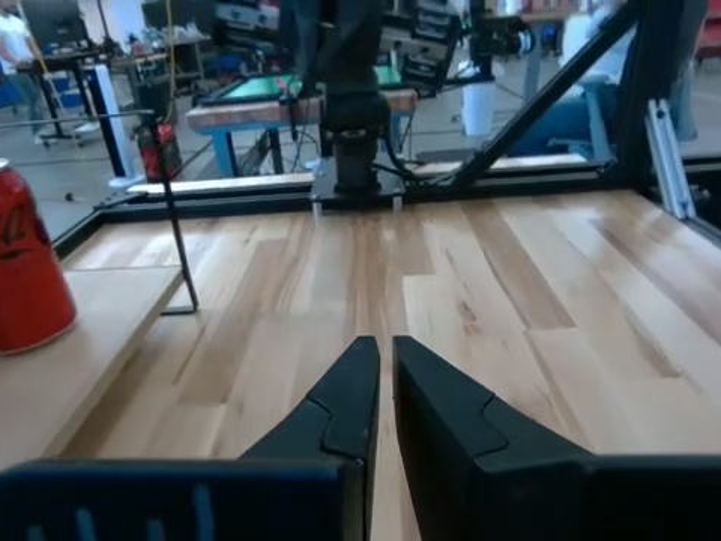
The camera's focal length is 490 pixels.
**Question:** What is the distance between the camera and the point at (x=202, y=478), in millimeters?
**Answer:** Depth: 34 millimeters.

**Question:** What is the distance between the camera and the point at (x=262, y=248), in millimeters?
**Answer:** Depth: 568 millimeters.

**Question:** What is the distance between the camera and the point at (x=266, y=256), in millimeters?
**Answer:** Depth: 546 millimeters.

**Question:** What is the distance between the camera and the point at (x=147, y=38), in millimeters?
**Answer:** Depth: 4315 millimeters.

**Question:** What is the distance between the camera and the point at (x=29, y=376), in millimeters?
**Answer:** Depth: 304 millimeters.

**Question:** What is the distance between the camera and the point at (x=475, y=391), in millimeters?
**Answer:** Depth: 77 millimeters.

